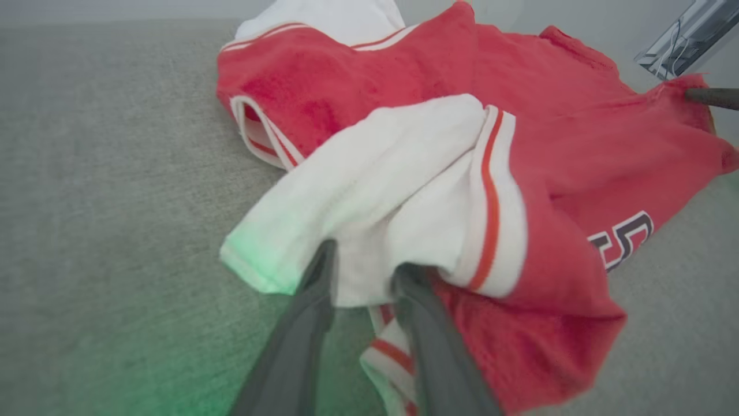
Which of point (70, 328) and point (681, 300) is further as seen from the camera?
point (681, 300)

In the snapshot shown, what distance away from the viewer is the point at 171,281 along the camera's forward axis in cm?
11.1

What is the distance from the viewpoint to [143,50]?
202 millimetres

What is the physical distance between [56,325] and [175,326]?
4.1cm

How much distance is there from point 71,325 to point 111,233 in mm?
38

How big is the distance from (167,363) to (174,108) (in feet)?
0.470

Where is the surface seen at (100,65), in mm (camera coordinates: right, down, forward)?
(-184, -94, 187)

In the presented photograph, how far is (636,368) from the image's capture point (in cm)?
12.8

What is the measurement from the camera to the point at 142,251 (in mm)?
116

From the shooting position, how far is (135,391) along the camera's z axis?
0.295 feet

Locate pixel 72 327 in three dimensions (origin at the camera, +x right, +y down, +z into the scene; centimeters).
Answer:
(-10.5, 4.5, 9.6)

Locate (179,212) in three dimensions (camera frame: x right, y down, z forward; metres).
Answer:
(-0.086, 0.005, 0.129)

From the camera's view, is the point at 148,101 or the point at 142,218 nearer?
the point at 142,218

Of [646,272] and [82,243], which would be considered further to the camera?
[646,272]

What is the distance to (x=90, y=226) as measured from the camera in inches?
4.66

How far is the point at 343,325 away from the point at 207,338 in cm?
5.0

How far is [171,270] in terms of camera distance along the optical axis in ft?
0.372

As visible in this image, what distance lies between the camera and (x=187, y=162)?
0.146 meters

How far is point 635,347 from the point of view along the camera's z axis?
134mm

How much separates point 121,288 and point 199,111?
0.362 ft

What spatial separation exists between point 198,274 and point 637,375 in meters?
0.204
